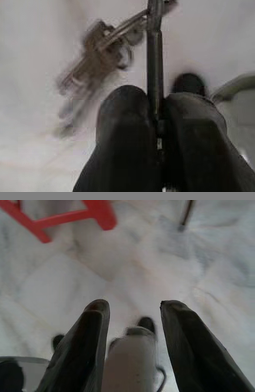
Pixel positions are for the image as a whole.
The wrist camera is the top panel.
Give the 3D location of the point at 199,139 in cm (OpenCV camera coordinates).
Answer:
(1.4, 0.9, 6.9)

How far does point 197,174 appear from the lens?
0.06 metres

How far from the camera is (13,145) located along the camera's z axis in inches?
26.15

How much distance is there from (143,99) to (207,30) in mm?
552

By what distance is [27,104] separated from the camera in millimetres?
654

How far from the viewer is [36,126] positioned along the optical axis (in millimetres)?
656

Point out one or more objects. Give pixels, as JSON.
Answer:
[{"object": "dark ring", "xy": [154, 43]}]

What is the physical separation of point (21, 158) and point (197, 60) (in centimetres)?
37.8

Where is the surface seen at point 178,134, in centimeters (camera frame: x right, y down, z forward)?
(1.1, 0.8, 7.2)

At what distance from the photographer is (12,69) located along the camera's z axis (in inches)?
25.57

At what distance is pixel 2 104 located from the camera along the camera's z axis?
659 millimetres

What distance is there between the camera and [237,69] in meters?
0.61

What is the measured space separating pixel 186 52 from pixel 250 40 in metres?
0.11

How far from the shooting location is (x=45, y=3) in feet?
2.06

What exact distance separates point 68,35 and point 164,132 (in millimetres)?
573
